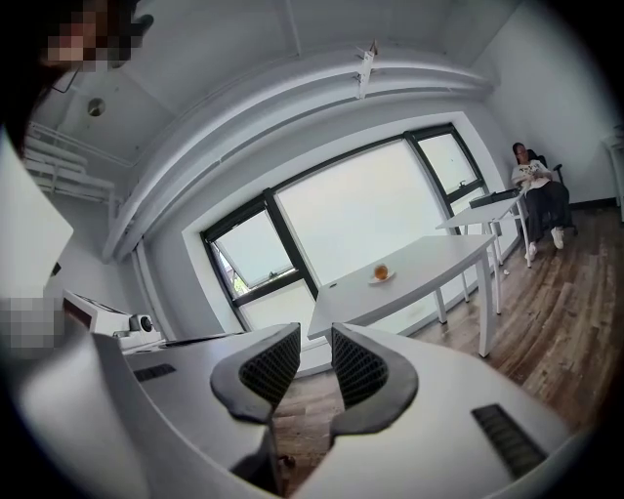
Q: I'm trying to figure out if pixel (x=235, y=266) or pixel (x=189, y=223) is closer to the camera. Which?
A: pixel (x=189, y=223)
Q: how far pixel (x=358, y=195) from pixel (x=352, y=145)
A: 0.50 m
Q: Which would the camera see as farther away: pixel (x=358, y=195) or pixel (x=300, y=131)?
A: pixel (x=358, y=195)
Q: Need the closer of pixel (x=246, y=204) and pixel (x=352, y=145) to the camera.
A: pixel (x=352, y=145)
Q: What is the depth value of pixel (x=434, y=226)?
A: 1.31 m
